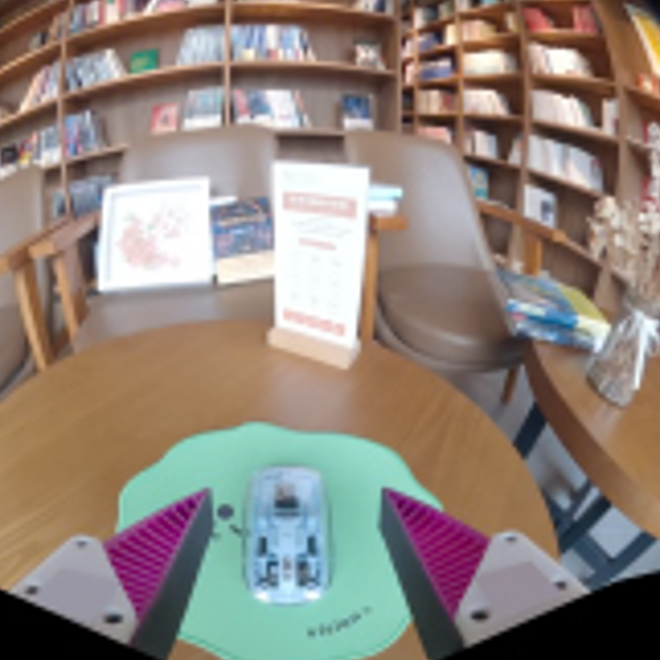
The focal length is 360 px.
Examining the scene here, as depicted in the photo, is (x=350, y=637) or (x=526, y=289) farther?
(x=526, y=289)

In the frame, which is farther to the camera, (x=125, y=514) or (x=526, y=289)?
(x=526, y=289)

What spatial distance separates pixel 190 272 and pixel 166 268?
6.5 cm

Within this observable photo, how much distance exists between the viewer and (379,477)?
0.912 feet

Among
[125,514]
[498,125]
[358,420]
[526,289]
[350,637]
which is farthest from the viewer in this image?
[498,125]

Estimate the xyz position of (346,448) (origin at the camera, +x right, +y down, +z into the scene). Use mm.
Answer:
(16, 103, 303)

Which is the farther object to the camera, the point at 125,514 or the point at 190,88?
the point at 190,88

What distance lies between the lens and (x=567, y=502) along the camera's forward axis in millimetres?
761

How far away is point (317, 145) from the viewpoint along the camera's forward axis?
75.51 inches

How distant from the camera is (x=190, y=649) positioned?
13.8 cm

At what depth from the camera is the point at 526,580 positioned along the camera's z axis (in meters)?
0.069

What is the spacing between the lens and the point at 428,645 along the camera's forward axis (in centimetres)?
6.7

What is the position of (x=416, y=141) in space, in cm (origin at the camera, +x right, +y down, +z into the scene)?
(28.8, -61.4, 102.6)

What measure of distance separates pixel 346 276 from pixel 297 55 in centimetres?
166.1

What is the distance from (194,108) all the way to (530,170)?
205.2cm

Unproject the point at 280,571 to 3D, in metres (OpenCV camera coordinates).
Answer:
(-0.028, 0.151, 0.186)

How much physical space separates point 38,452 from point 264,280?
26.41 inches

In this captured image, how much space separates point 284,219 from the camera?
377 mm

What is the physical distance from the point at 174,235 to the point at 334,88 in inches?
61.22

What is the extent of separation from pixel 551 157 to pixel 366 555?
2435mm

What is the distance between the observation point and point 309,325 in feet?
1.397

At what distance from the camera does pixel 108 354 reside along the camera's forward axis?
1.312 feet

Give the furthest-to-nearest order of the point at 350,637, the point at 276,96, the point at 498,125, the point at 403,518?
the point at 498,125, the point at 276,96, the point at 350,637, the point at 403,518
